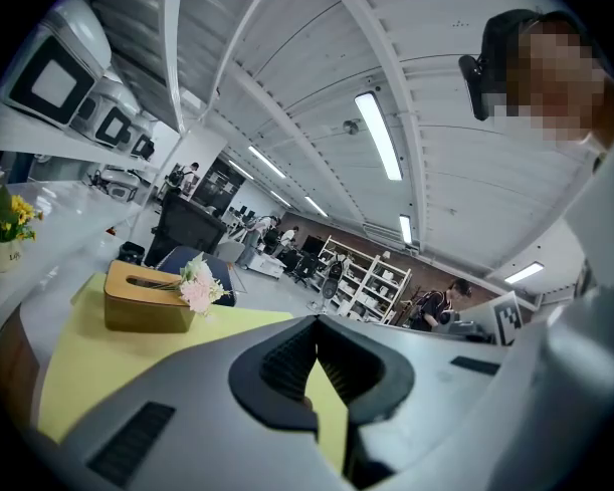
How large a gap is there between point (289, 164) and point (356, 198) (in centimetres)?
204.3

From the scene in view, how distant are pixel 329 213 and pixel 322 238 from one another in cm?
86.6

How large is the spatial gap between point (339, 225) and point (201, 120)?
18.215ft

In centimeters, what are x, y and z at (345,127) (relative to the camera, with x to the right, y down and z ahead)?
(42.7, -135.5, 142.5)

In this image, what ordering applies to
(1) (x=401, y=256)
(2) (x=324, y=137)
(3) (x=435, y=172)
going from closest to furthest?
(3) (x=435, y=172), (2) (x=324, y=137), (1) (x=401, y=256)

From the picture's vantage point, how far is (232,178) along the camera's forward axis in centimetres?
446.3

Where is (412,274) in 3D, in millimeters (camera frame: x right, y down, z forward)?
(2950, 839, 3693)

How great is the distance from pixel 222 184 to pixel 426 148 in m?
5.27

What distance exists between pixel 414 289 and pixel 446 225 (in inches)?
77.05

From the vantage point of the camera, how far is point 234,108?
2.54 metres

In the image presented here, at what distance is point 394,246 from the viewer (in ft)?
13.89

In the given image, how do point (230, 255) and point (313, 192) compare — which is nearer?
point (230, 255)

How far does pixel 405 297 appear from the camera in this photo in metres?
3.50

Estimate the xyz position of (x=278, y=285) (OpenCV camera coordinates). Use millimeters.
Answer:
(-698, 998, 3669)

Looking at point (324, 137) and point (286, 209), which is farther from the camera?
point (286, 209)

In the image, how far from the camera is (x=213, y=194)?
14.393 ft

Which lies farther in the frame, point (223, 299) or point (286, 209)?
point (286, 209)

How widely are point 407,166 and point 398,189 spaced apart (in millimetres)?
655

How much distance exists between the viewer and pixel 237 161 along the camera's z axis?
4367 millimetres

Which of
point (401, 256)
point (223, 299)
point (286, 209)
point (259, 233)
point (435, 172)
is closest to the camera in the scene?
point (223, 299)

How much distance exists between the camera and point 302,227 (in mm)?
5217

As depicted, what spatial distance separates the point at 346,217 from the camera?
190.37 inches

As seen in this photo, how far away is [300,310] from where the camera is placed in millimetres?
3025
